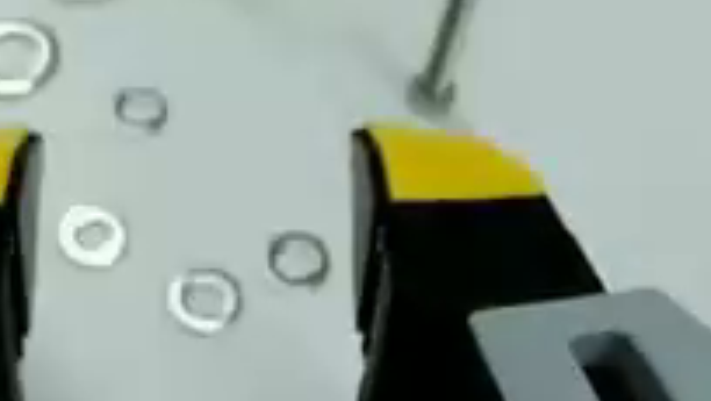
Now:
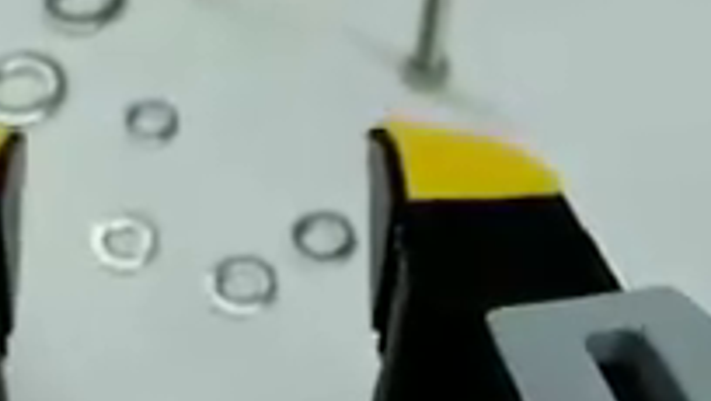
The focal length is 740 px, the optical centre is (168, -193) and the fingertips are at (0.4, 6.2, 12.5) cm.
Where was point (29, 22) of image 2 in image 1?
out of view
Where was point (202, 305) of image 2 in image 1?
[167, 312]
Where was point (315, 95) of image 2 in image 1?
[313, 99]
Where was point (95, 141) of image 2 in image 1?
[82, 123]
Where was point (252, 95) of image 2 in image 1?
[251, 91]
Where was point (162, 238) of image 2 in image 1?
[133, 237]
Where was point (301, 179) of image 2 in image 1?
[286, 189]
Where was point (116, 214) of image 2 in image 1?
[90, 205]
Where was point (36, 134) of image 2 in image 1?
[27, 110]
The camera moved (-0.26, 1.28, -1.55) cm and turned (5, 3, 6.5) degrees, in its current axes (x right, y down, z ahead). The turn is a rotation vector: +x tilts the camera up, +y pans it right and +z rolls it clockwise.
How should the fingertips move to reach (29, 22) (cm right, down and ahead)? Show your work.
In image 1: out of view, so can't triangulate
Estimated depth ≈ 28.2 cm
Right of the camera ≈ -5.5 cm
Down from the camera ≈ 8.6 cm
From the fingertips = (right, down, depth) − fingertips = (-5.5, 8.6, 28.2) − (0.4, 6.2, 12.5) = (-5.9, 2.4, 15.7) cm
Between the fingers? no
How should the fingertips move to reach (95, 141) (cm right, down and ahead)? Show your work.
In image 1: (82, 123)
Lens distortion: significant, but it mostly cancels in the depth
With the camera's turn undone = (82, 123) rotated by (-5, -3, -6.5) degrees = (80, 215)
Parallax in y = 215 − 141 = 74 px
Pixels from centre = 215 − (-193) = 408 px
Depth = (focal length × move down − pixels from centre × move ahead) ÷ parallax = (740 × 1.28 − 408 × (-1.55)) ÷ 74 = (947.2 − (-632.4)) ÷ 74 = 1579.6 ÷ 74 = 21.3 cm
Right of the camera ≈ -2.3 cm
Down from the camera ≈ 10.4 cm
From the fingertips = (right, down, depth) − fingertips = (-2.3, 10.4, 21.3) − (0.4, 6.2, 12.5) = (-2.7, 4.2, 8.8) cm
Between the fingers? no
